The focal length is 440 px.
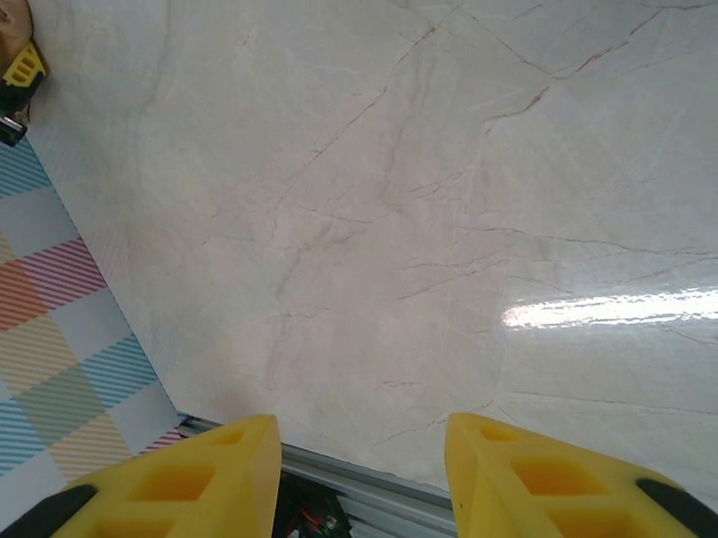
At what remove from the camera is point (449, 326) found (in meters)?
0.251

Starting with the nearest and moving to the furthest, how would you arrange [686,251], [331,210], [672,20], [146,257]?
[672,20] → [686,251] → [331,210] → [146,257]

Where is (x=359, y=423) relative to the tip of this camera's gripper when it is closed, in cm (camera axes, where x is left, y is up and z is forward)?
(-0.3, -8.9, 26.5)

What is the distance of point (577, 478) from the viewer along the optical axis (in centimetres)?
6.7

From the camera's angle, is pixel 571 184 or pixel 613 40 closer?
pixel 613 40

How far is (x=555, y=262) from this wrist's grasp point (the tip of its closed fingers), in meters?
0.140

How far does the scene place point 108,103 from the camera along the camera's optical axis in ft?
1.329

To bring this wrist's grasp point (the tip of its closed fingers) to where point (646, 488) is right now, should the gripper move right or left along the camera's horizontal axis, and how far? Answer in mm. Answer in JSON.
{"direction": "right", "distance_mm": 39}

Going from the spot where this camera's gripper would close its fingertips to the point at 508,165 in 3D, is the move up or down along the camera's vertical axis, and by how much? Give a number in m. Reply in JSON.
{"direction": "up", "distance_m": 0.081}

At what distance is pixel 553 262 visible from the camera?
0.642ft

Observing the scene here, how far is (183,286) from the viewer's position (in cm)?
47.2

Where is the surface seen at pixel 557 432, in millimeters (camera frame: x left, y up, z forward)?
(-108, -86, 233)

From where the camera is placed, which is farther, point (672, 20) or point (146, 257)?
point (146, 257)

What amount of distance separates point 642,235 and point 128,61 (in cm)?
37.9

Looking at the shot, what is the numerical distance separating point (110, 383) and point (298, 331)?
0.492m

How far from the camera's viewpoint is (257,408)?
0.481 metres

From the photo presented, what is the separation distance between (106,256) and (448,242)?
537 mm

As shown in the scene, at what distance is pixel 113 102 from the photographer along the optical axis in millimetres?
397

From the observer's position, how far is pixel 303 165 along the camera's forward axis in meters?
0.272

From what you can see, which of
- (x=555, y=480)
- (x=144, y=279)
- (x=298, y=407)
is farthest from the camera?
(x=144, y=279)

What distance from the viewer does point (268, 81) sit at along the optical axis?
0.261 metres

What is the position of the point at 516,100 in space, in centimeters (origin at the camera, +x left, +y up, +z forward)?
(-6.6, 6.9, 17.7)

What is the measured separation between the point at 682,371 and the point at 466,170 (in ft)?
0.404

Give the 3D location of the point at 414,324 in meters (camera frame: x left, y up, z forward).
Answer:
(-0.037, -0.033, 0.269)

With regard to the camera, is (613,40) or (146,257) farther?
(146,257)

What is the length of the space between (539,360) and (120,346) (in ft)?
2.229

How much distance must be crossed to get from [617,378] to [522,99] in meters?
0.131
